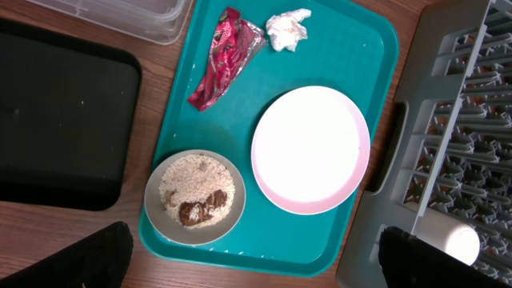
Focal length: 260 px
Work out where to send the fingers, relative to themselves, to reach the teal tray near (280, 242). 3.6 cm to the right, 24.0 cm down, 22.2 cm forward
How far ahead along the tool axis is the white tissue from the TCP? 29.8 cm
To aim at the white tissue, where should the TCP go, across and up or down? 3.9 cm to the right, 5.6 cm up
The red wrapper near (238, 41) — how much sideways and how much up or down to line up? 2.3 cm to the left, 4.5 cm up
Tell me if the pink plate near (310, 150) is further right than the fingers. True or false? true
